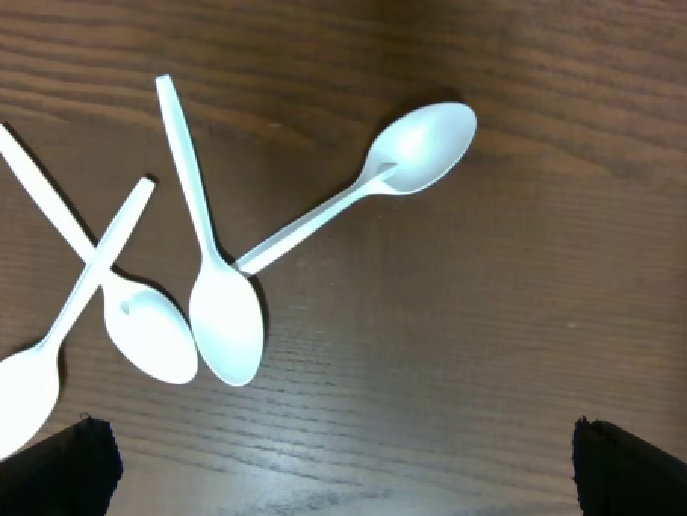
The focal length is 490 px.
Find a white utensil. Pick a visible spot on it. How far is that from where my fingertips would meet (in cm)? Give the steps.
Where the fingertips would meet: at (335, 447), depth: about 9.5 cm
White utensil: at (223, 304), depth: about 25.8 cm
Ahead = object depth - fingertip depth = 25.8 - 9.5 = 16.3 cm
Right of the fingertips: about -6.1 cm
Down from the fingertips: about -1.7 cm
Distance = sqrt(ahead^2 + right^2 + down^2) = sqrt(16.3^2 + (-6.1)^2 + (-1.7)^2) = 17.5 cm
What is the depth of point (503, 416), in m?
0.268
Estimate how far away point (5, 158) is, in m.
0.259
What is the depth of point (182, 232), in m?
0.263
